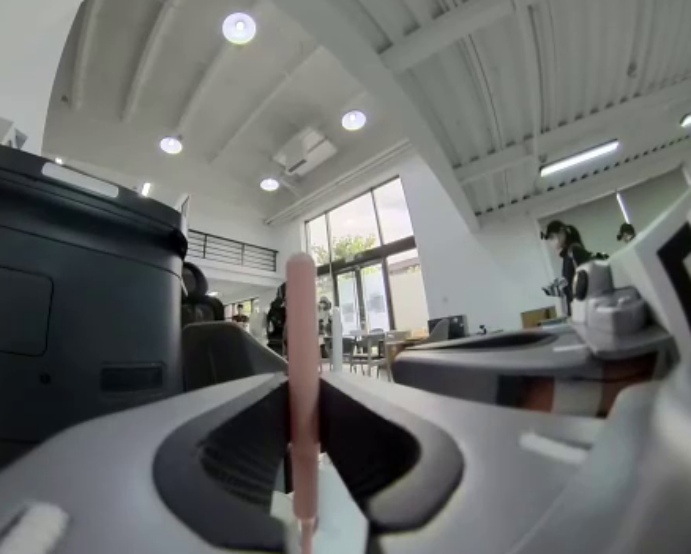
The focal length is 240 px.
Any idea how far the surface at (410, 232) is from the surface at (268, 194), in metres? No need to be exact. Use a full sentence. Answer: The distance of the surface at (410, 232) from the surface at (268, 194) is about 4.7 m.
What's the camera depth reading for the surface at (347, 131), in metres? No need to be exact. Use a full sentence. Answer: The distance from the camera to the surface at (347, 131) comes out to 5.4 m.
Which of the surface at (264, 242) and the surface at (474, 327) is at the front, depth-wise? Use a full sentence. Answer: When the surface at (264, 242) and the surface at (474, 327) are compared by distance to the camera, the closer is the surface at (474, 327).
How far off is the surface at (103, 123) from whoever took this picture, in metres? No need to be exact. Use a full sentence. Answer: The surface at (103, 123) lies at roughly 3.2 m from the camera.
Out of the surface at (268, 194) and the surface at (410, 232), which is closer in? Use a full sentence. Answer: From the camera's viewpoint, the closer of the surface at (268, 194) and the surface at (410, 232) is the surface at (410, 232).
